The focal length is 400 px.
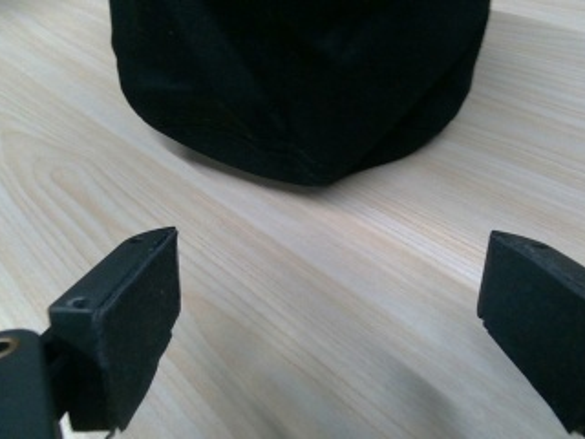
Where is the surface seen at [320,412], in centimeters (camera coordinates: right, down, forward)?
(0.8, 5.5, 11.3)

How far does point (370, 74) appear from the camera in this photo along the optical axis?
0.13m

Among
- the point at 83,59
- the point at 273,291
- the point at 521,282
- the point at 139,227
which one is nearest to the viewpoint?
the point at 521,282

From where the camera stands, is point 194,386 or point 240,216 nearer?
point 194,386

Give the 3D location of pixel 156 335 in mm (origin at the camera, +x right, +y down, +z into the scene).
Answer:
(-27, 23, 79)

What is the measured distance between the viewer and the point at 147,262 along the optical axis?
0.08 meters

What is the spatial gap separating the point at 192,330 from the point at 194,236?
0.04 meters

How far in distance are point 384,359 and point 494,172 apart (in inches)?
4.10

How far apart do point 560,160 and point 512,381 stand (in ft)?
0.38

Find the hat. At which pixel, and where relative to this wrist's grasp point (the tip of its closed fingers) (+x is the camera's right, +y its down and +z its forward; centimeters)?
(297,83), offset (-0.7, -5.3, 2.2)

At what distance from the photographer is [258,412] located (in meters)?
0.11

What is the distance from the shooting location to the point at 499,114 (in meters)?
0.21

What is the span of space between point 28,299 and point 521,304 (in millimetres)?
156

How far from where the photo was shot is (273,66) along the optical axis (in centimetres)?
13.2

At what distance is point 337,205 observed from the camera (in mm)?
167

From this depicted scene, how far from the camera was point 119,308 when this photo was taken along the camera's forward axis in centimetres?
6.6

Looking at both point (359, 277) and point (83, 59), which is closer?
point (359, 277)

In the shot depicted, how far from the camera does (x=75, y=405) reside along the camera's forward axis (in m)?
0.06
